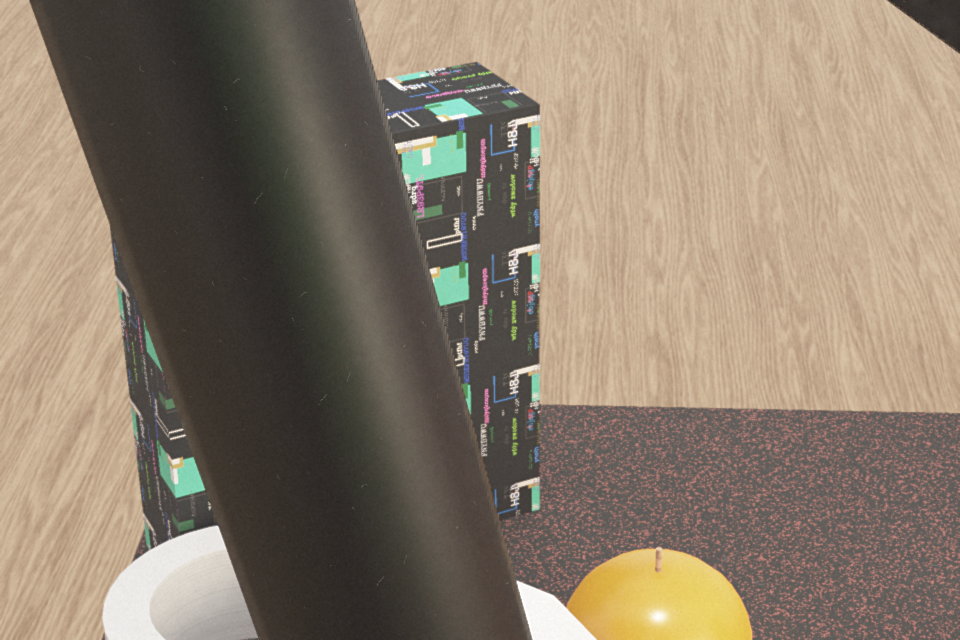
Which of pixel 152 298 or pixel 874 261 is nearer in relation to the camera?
pixel 152 298

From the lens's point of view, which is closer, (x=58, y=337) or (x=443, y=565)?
(x=443, y=565)

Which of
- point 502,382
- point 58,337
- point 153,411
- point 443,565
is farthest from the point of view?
point 58,337

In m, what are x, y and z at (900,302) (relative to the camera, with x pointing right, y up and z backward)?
(0.536, 0.022, -2.420)

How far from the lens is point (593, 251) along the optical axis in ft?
8.412

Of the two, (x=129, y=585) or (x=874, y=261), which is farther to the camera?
(x=874, y=261)

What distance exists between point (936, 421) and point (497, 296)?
270 mm

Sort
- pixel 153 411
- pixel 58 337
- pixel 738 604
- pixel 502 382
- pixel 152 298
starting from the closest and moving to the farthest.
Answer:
1. pixel 152 298
2. pixel 738 604
3. pixel 153 411
4. pixel 502 382
5. pixel 58 337

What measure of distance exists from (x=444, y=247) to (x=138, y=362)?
0.141 meters

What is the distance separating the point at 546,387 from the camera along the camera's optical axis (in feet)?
7.349

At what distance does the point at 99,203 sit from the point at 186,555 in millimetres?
1996

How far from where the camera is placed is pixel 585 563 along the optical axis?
86.8 cm

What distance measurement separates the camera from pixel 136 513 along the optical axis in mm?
2015

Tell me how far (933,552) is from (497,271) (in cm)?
24.1

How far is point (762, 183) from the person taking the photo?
275.7 cm

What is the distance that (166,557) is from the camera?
0.793 meters

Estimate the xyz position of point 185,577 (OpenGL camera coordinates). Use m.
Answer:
(-0.123, -0.107, -0.792)

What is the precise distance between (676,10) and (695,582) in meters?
2.804

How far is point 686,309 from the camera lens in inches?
94.92

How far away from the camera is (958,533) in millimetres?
885

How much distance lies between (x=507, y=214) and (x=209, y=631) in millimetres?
221

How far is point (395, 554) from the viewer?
480 millimetres

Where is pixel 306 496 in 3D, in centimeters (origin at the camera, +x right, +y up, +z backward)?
(-4.3, -4.4, -46.9)
